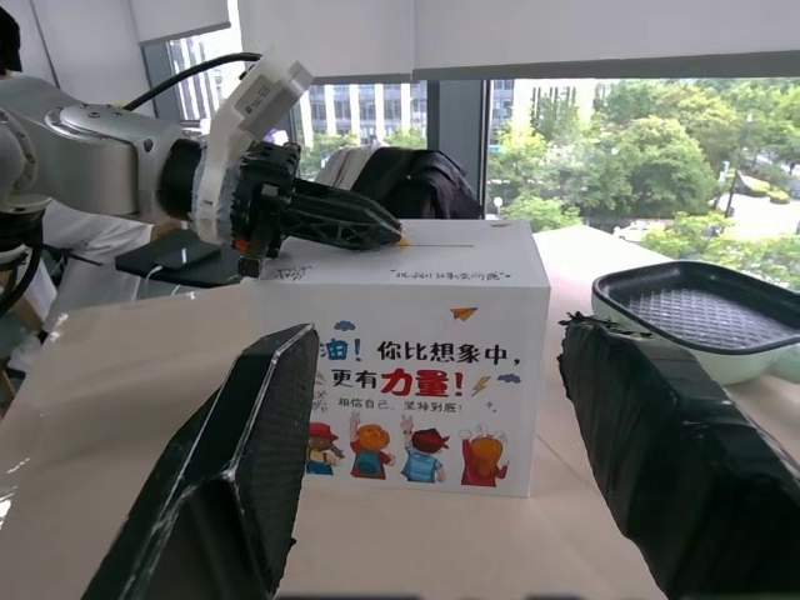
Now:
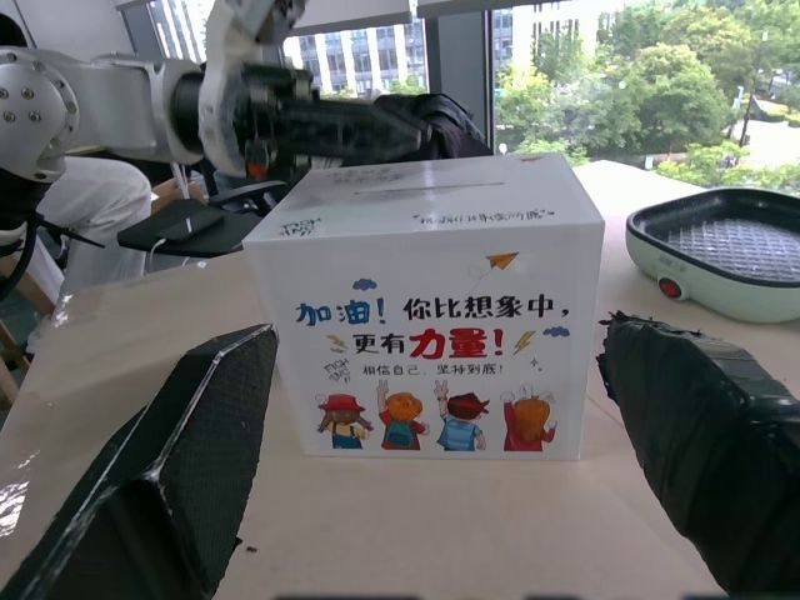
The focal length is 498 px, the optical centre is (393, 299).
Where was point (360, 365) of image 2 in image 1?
[336, 397]
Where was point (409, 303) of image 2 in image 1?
[382, 344]
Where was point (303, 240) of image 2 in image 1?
[294, 284]
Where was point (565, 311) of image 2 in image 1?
[517, 361]
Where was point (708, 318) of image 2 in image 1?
hidden
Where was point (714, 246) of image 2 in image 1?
[669, 313]
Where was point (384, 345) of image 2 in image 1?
[358, 380]
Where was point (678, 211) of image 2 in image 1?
[640, 278]
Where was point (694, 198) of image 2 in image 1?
[656, 267]
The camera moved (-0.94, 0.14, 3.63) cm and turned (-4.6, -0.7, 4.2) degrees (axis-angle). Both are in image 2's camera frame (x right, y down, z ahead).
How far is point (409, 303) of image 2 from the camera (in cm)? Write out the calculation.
Match in image 1: (382, 344)
Lens distortion: small
Without the rotation = (382, 344) rotated by (4.6, 0.7, -4.2) degrees = (390, 304)
Parallax in x = 390 - 409 = -19 px
Pixels from centre = 390 - 393 = -3 px
Depth = (focal length · move right - pixels from centre · move ahead) / parallax = (498 · (-0.94) - (-3) · 3.63) / (-19) = (-468.12 - (-10.89)) / (-19) = -457.23 / (-19) = 24.1 cm
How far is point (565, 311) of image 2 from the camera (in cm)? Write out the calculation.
Match in image 1: (517, 361)
Lens distortion: small
Without the rotation = (517, 361) rotated by (4.6, 0.7, -4.2) degrees = (525, 311)
Parallax in x = 525 - 565 = -40 px
Pixels from centre = 525 - 393 = 132 px
Depth = (focal length · move right - pixels from centre · move ahead) / parallax = (498 · (-0.94) - 132 · 3.63) / (-40) = (-468.12 - 479.16) / (-40) = -947.28 / (-40) = 23.7 cm
